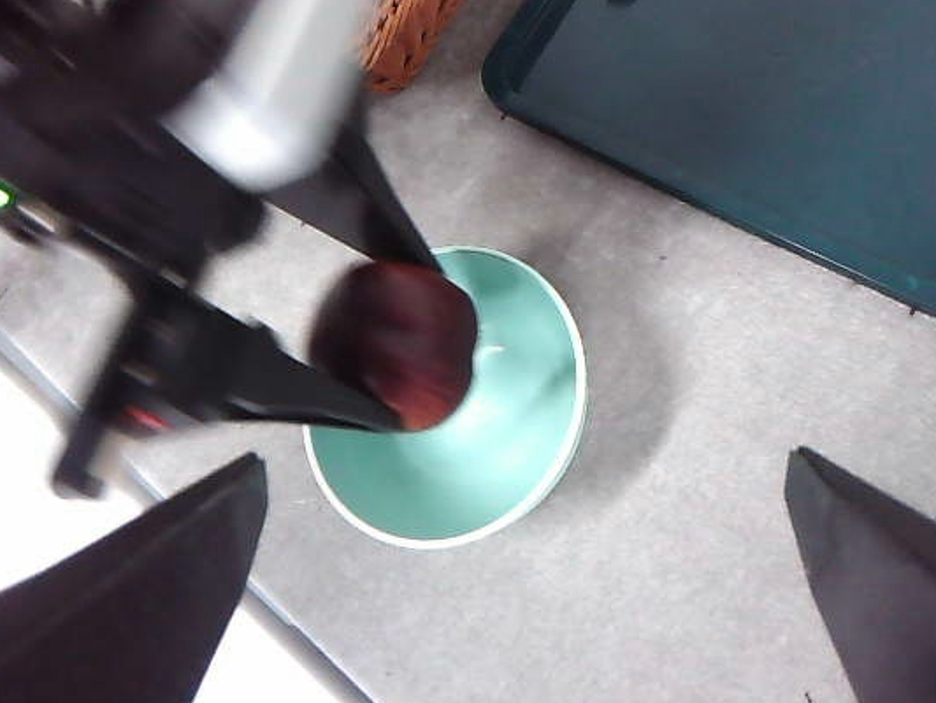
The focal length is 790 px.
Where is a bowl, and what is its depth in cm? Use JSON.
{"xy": [497, 449], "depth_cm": 35.0}
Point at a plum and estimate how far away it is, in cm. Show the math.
Location: (399, 343)
Opposite edges: (333, 289), (469, 383)
Apparent size = √((469 - 333)² + (383 - 289)²) = 165 px
Actual size ≈ 5.3 cm
Distance from the camera = focal length · actual size / apparent size = 790 · 5.3 / 165 = 25.4 cm
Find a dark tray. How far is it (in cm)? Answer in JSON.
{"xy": [794, 78], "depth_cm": 36.6}
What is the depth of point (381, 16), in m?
0.377
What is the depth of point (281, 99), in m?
0.158
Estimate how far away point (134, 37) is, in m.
0.164
